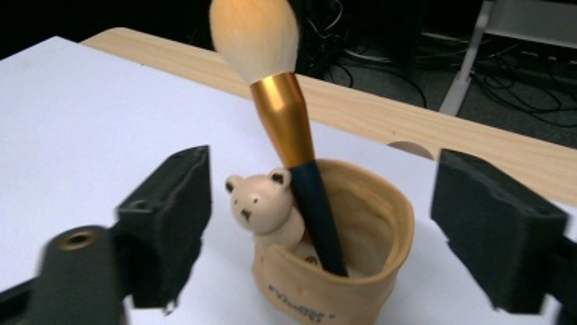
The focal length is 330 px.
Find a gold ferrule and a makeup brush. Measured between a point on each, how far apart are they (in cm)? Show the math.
Gold ferrule: at (277, 94), depth ≈ 16.0 cm
Makeup brush: at (252, 22), depth ≈ 15.0 cm
Difference in the image plane ≈ 3.4 cm
Depth difference = 16.0 − 15.0 = 1.0 cm
Distance = √(difference in the image plane² + depth difference²) = √(3.4² + 1.0²) = 3.5 cm
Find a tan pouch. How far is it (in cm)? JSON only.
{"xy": [319, 298], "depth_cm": 15.0}
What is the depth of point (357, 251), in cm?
20.9
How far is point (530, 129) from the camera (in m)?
1.336
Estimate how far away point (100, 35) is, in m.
0.553
